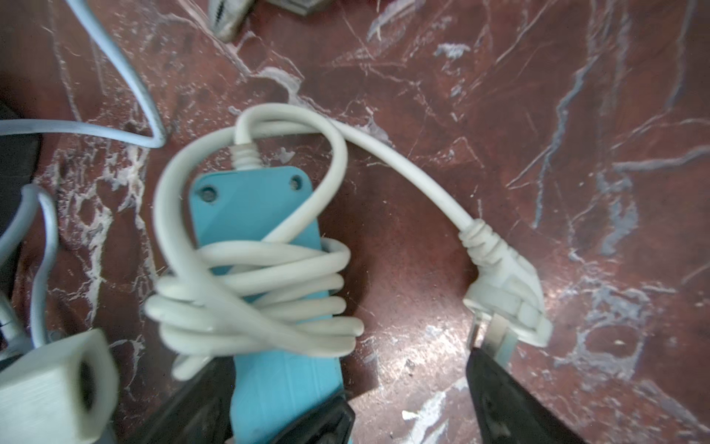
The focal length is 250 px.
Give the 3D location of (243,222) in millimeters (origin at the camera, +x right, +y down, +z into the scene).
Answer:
(-43, 1, 102)

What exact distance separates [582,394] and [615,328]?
3.6 cm

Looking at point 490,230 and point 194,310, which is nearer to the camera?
point 194,310

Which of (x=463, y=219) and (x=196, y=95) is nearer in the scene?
(x=463, y=219)

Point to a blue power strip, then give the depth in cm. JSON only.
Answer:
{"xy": [265, 230], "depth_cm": 10.5}

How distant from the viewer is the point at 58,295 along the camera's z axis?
25.0 centimetres

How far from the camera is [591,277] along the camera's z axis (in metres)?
0.119

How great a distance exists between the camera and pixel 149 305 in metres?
0.093

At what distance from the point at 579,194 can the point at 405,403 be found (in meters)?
0.143

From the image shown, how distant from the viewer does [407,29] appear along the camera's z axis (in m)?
0.131

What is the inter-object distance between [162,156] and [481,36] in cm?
22.2

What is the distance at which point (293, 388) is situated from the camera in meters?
0.114

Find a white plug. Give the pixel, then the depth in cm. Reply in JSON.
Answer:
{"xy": [507, 292], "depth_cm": 10.7}

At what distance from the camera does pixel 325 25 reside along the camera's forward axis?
0.143 meters

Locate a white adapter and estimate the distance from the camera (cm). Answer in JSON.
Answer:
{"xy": [54, 388], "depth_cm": 8.5}

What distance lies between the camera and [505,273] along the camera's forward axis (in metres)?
0.111

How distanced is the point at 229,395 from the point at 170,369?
0.175 m

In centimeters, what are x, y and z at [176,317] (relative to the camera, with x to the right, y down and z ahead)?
(-6.1, 3.3, 8.8)

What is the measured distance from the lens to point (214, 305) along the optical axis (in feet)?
0.270

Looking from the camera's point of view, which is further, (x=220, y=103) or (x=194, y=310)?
(x=220, y=103)
